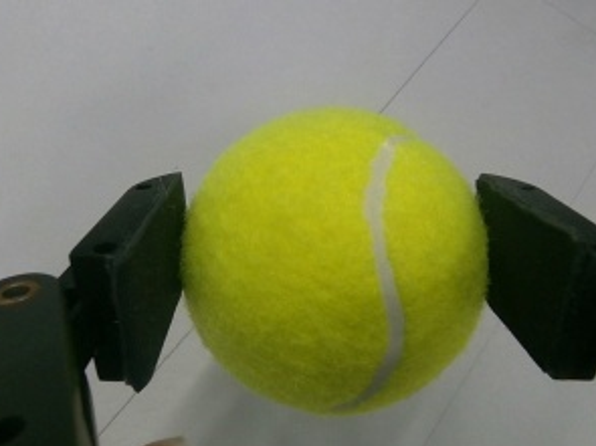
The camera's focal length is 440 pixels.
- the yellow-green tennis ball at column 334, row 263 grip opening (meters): 0.066
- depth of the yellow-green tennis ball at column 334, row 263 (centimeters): 8.1
